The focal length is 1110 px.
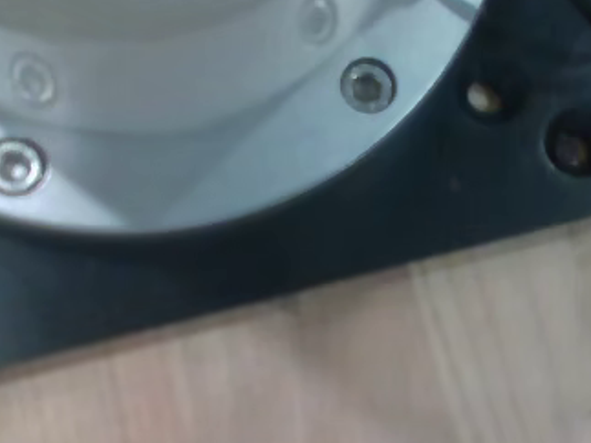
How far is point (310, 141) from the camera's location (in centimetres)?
15.9

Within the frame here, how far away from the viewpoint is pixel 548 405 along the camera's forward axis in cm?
18.3

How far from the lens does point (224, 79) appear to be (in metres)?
0.119

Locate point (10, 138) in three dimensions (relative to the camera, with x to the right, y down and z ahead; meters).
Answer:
(-0.036, -0.011, 0.147)

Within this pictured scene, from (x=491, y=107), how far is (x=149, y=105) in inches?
2.80

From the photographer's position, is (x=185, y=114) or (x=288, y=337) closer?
(x=185, y=114)

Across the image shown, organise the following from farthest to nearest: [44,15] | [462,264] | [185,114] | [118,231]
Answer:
1. [462,264]
2. [118,231]
3. [185,114]
4. [44,15]

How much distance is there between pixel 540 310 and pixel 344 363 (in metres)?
0.034

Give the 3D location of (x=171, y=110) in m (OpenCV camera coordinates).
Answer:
(-0.014, -0.012, 0.125)

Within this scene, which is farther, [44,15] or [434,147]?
[434,147]

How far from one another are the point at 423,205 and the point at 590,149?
32mm

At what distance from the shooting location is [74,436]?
178mm

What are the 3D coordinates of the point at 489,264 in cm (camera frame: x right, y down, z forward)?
(3.3, 0.7, 18.6)

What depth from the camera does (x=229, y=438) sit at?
17.9 cm

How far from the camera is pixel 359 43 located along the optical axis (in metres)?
0.138

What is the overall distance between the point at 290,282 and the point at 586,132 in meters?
0.060

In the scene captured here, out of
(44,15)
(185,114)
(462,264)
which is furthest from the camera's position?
(462,264)

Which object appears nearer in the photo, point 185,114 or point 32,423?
point 185,114

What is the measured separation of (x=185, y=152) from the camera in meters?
0.144

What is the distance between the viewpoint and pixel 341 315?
0.183 m

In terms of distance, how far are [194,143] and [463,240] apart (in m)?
0.059

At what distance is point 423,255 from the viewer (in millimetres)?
181

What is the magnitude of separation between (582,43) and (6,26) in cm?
11.5
